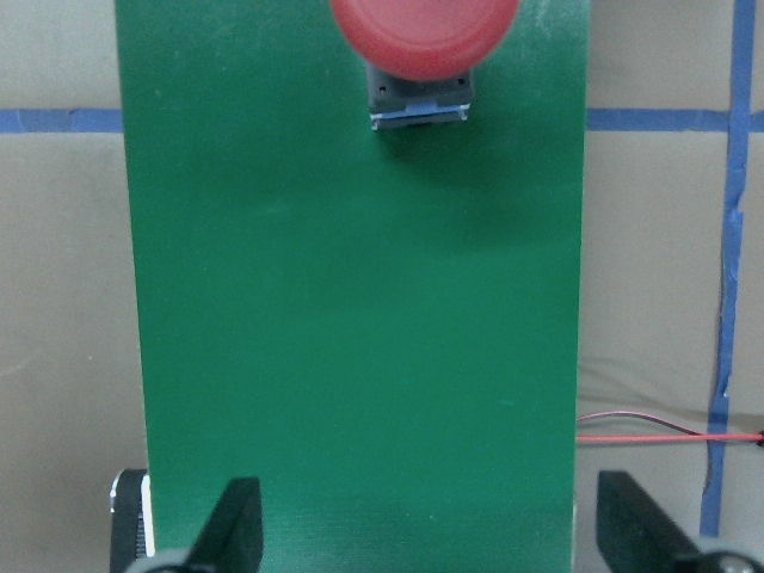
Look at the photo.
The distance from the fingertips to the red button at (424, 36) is 11.8 centimeters.
